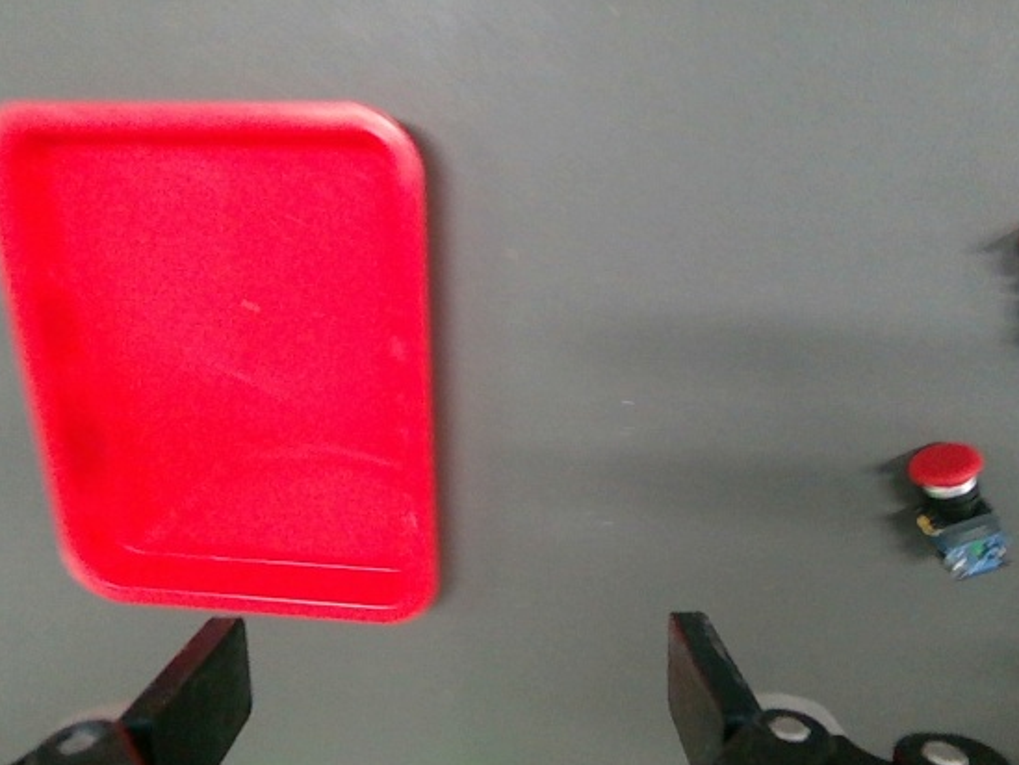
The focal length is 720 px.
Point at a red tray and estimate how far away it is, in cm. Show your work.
Position in the image: (214, 262)
Endpoints: (22, 368), (427, 355)
Size in the image = sqrt((427 - 22)**2 + (368 - 355)**2) = 405 px
Real size ~ 26.8 cm
Depth = focal length * real size / size in the image = 720 * 26.8 / 405 = 47.6 cm
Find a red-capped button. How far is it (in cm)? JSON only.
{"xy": [949, 465], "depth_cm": 42.2}
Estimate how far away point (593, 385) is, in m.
0.45
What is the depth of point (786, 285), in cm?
42.0
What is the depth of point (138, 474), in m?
0.51
